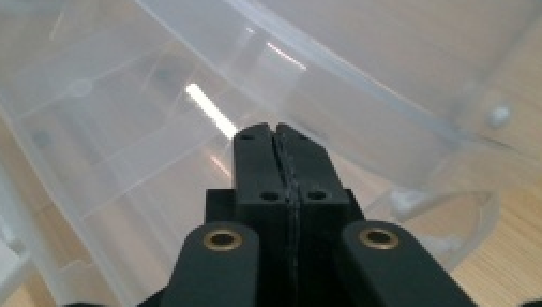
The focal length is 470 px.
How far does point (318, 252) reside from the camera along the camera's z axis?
0.271ft

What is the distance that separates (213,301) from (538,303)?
0.131 ft

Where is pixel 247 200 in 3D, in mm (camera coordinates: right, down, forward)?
(-4, 8, 82)

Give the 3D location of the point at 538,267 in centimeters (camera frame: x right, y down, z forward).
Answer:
(16.7, 7.1, 30.9)

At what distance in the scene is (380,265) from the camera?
0.222 ft

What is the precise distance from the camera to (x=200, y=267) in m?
0.065

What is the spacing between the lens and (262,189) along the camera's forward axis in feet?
0.282

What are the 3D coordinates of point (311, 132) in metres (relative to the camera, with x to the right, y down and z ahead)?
(0.010, -0.005, 0.117)

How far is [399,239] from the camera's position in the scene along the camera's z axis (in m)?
0.074

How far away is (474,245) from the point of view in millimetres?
307

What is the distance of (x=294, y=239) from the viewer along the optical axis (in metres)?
0.083

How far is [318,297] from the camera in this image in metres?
0.083

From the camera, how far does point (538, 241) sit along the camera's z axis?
0.320 m

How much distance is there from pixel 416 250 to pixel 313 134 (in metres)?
0.051
